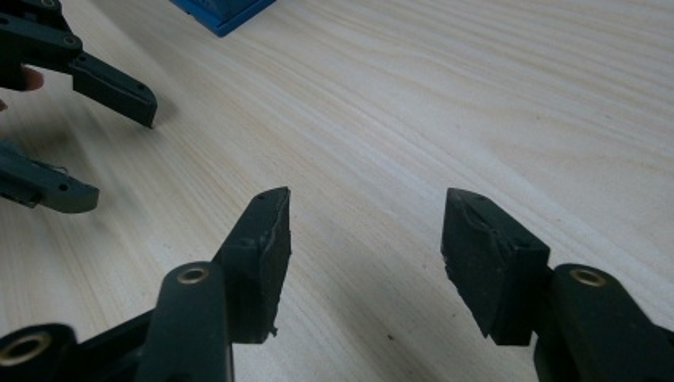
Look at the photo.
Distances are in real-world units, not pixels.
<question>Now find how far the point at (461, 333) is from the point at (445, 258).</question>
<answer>2.8 cm</answer>
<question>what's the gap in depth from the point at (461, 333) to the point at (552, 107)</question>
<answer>3.7 cm</answer>
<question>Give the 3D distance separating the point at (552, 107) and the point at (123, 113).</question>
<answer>21.4 cm</answer>
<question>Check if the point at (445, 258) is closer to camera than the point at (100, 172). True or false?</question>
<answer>true</answer>
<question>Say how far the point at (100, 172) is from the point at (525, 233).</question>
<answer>20.2 cm</answer>
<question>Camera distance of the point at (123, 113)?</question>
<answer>18.8 cm</answer>
